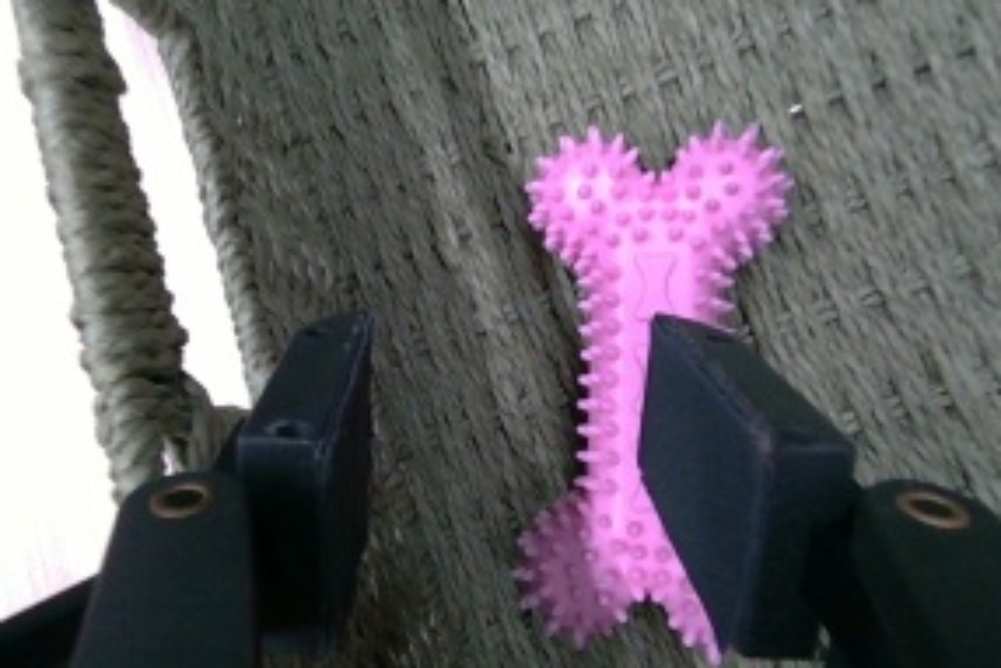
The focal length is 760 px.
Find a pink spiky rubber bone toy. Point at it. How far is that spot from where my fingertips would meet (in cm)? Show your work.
Where the fingertips would meet: pixel (493, 358), depth ≈ 11.2 cm
Pink spiky rubber bone toy: pixel (652, 232), depth ≈ 16.8 cm
Ahead = object depth - fingertip depth = 16.8 - 11.2 = 5.6 cm
Right of the fingertips ≈ 4.0 cm
Down from the fingertips ≈ -2.5 cm
Total distance = √(ahead² + right² + down²) = √(5.6² + 4.0² + (-2.5)²) = 7.3 cm
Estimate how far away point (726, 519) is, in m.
0.075
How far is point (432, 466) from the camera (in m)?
0.201
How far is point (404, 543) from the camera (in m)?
0.190
